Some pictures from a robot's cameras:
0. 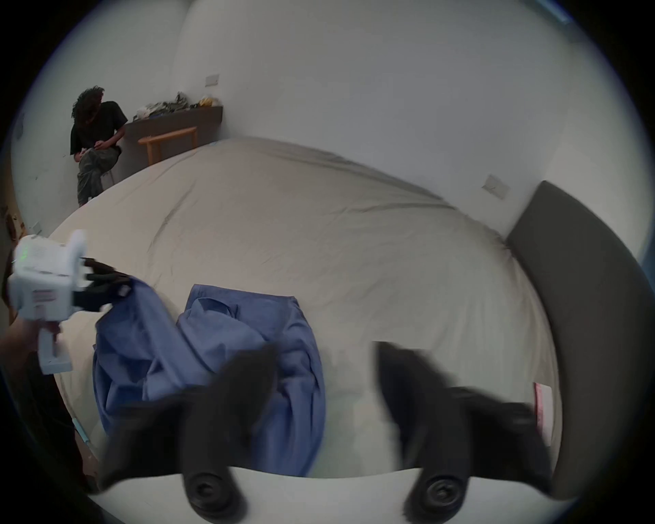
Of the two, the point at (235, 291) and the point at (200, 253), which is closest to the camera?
The point at (235, 291) sits closer.
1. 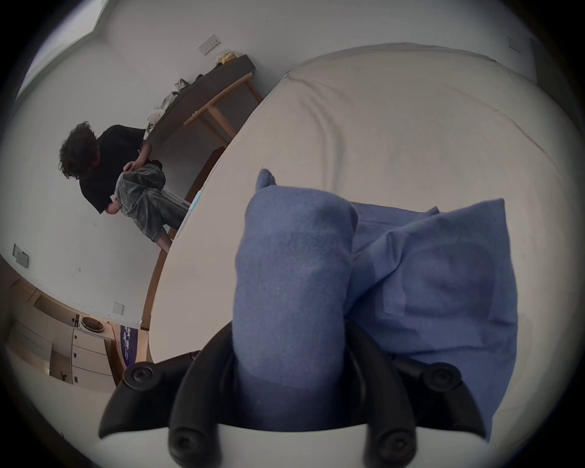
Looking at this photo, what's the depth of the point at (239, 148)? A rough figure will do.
Close to 36 cm.
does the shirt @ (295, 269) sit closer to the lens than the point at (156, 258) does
Yes
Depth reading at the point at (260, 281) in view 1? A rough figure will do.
I'd say 7 cm.
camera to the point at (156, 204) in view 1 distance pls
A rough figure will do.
The camera is 60 cm from the point at (156, 204) in view 1.
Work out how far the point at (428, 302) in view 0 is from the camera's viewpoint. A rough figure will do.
Maybe 39 cm.
